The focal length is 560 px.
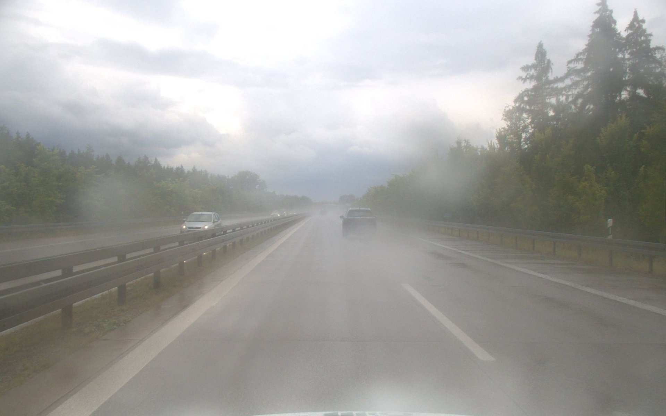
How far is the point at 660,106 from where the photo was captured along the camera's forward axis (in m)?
20.2

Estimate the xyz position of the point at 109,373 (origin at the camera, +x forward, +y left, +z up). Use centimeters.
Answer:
(517, 211, -149)

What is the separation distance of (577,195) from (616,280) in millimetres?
11239

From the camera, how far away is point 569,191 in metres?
27.3

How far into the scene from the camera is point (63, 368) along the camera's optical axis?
553cm

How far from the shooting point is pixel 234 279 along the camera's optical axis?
1216 centimetres

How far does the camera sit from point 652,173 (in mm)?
19835

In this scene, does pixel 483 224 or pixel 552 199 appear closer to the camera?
pixel 552 199

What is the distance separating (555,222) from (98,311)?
23760 mm

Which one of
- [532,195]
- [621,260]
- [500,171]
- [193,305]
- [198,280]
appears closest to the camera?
[193,305]

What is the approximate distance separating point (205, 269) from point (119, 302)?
194 inches

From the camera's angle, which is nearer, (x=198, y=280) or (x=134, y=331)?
(x=134, y=331)

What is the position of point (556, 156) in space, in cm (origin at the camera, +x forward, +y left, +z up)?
(2835, -1102, 234)

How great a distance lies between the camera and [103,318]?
7.69 m

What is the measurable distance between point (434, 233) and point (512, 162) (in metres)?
8.24

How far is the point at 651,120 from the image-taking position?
20.2 m

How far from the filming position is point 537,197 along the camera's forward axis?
29968mm

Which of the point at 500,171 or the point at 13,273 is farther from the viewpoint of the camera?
the point at 500,171

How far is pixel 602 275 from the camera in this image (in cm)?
1655

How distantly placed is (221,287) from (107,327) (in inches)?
152

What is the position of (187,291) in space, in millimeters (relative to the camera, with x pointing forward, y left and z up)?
(10627, 2855, -1568)

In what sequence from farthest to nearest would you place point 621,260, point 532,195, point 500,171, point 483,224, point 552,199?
point 483,224 → point 500,171 → point 532,195 → point 552,199 → point 621,260

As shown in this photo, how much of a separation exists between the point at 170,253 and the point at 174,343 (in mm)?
4489
